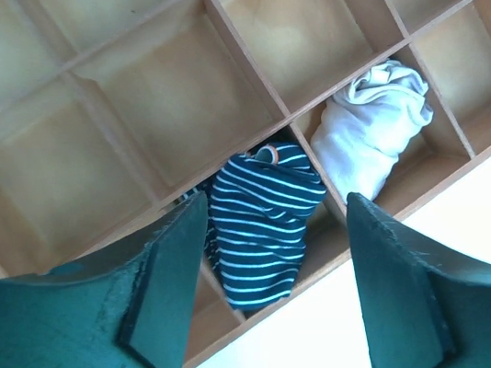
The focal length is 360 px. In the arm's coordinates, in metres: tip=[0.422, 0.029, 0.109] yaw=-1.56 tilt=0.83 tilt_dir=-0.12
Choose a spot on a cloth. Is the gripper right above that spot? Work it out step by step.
Cloth: pixel (265, 194)
Spot straight below the gripper: (260, 180)
Offset right in the picture ≈ 0.003 m
Offset up in the picture ≈ -0.009 m
Picture right, in the arm's axes = (cos(yaw), sin(yaw)) = (cos(-1.56), sin(-1.56)) = (0.011, -1.000)
Picture up, in the arm's axes = (-sin(yaw), cos(yaw)) = (1.000, 0.011)
Move = offset right * picture right + offset up * picture up = 0.003 * (0.011, -1.000) + (-0.009) * (1.000, 0.011) = (-0.009, -0.003) m
Goal = tip + move = (0.422, 0.029) + (-0.009, -0.003) = (0.413, 0.026) m
Distance to move = sqrt((-0.009)^2 + (-0.003)^2) = 0.009 m
Lined up (within 0.02 m)? 0.009 < 0.02, so yes
